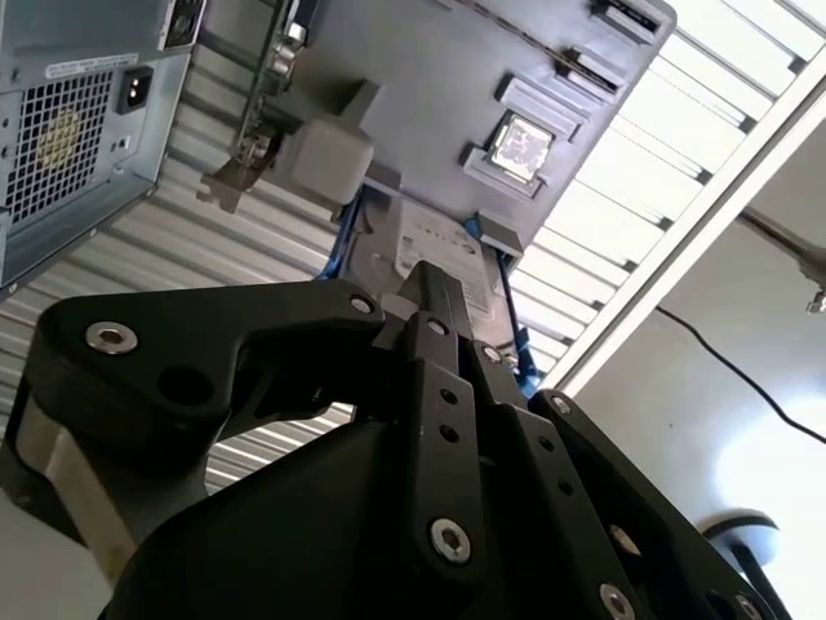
Q: How wide is the processor chip, so I know how far to open the claw (m)?
A: ~0.036 m.
Q: Range to the processor chip (m)?
A: ~0.330 m.
